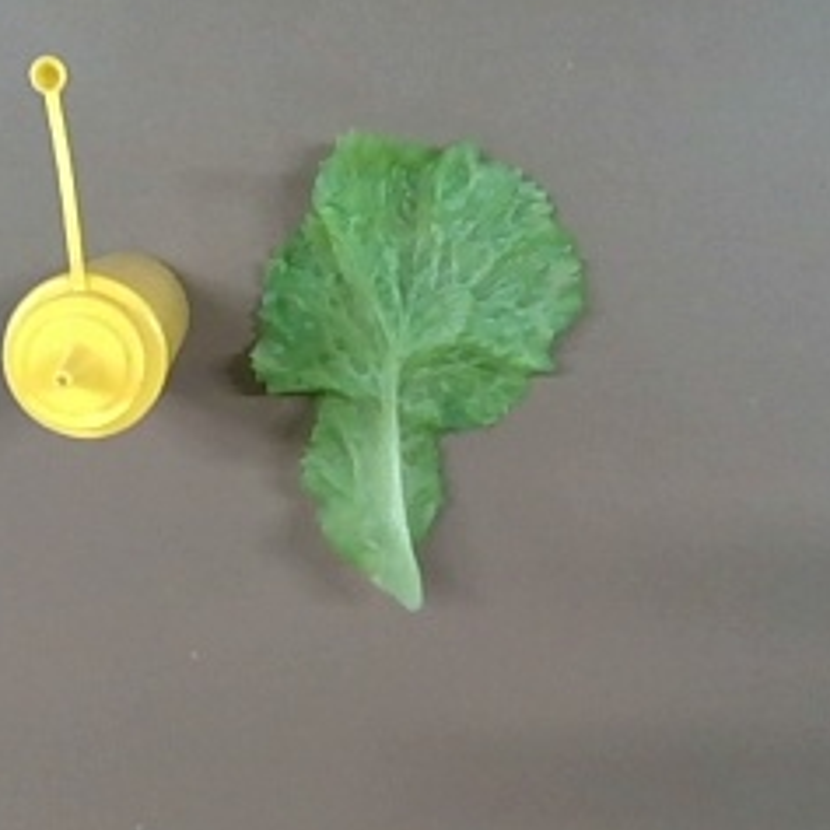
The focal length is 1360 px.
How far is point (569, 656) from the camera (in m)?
0.559
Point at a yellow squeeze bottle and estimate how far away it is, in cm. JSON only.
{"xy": [89, 344], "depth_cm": 38.0}
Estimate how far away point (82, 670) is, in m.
0.569
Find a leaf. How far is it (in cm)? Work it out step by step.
Pixel: (425, 292)
Opposite edges: (314, 498), (493, 161)
Apparent size = sqrt((493 - 314)**2 + (498 - 161)**2) = 382 px
True size ~ 14.1 cm
Depth = focal length * true size / apparent size = 1360 * 14.1 / 382 = 50.2 cm
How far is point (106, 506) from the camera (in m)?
0.550
